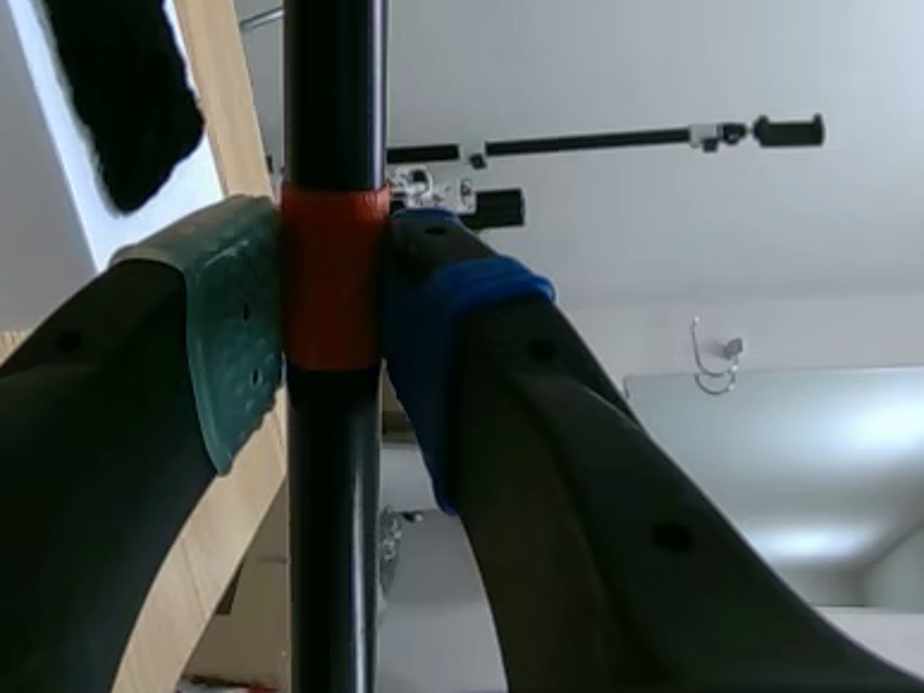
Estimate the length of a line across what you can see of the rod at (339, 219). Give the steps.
Actual span ≈ 1.2 cm
Edge pixels: (282, 219), (385, 219)
Apparent span = 385 - 282 = 103 px
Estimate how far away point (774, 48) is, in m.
1.809
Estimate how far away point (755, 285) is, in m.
2.226
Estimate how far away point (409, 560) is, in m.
2.369
